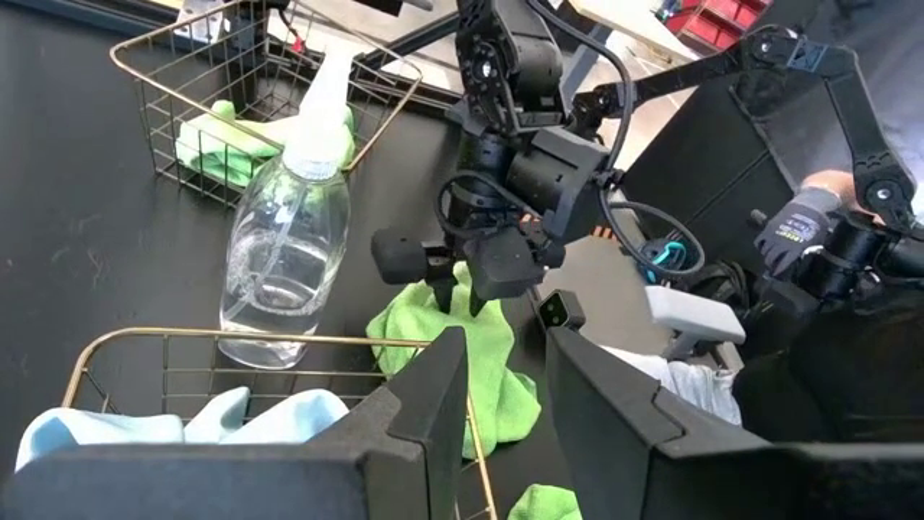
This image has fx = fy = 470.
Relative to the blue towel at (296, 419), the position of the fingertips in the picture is higher.
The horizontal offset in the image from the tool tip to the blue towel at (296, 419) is 82 mm left.
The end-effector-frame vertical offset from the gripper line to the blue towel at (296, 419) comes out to 73 mm down.
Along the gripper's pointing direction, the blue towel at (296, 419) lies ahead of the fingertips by 66 mm.
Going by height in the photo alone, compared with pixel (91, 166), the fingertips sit lower.
